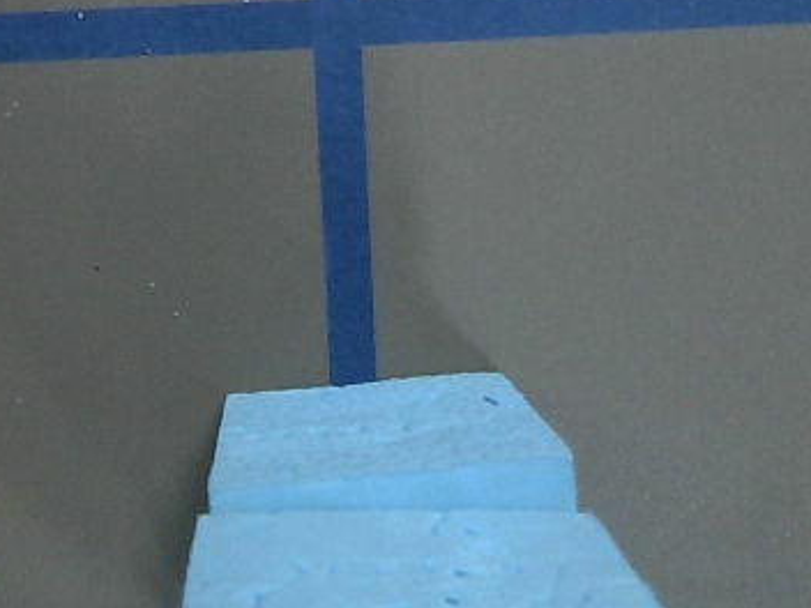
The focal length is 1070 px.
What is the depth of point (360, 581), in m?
0.142
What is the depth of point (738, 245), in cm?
22.6
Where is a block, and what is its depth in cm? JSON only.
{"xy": [438, 441], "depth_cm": 18.3}
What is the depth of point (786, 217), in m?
0.227
